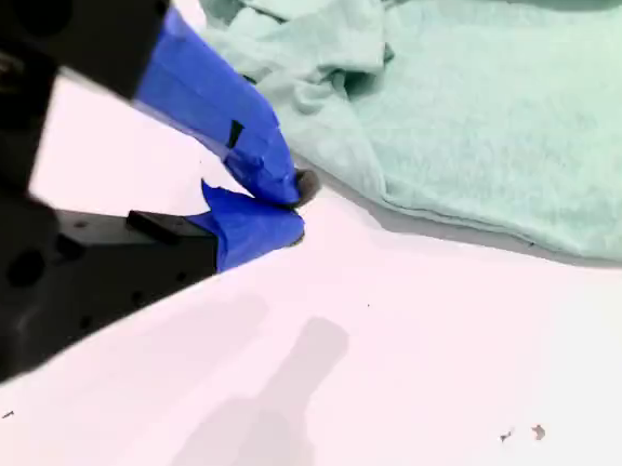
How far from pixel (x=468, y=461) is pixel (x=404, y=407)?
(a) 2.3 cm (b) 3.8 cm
a
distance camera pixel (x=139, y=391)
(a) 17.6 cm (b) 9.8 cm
a
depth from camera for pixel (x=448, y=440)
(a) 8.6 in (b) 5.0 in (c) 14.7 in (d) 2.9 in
b
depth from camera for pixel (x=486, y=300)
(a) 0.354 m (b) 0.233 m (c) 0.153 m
c
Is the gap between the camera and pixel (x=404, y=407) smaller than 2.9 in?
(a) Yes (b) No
b
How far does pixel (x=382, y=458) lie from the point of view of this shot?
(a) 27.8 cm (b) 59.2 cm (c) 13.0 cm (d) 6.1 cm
c
